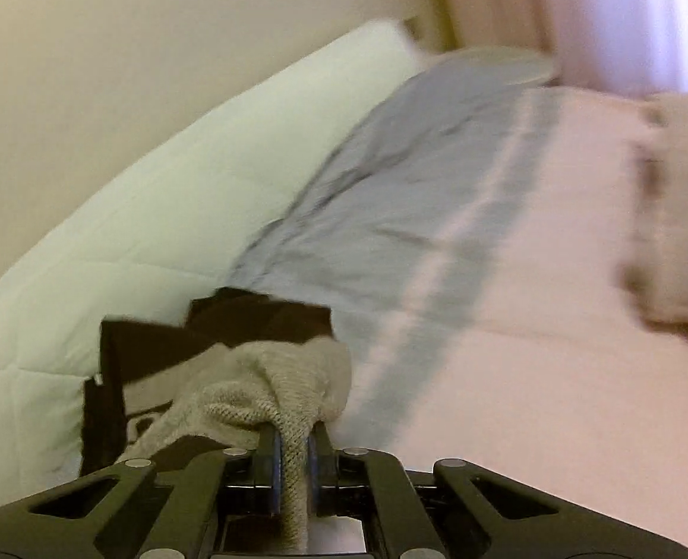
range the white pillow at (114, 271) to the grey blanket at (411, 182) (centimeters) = 48.6
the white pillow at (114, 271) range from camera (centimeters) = 56.0
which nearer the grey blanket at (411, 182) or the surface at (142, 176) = surface at (142, 176)
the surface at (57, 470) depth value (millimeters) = 491
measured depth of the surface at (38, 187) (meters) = 0.596
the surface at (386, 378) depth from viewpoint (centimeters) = 47.9
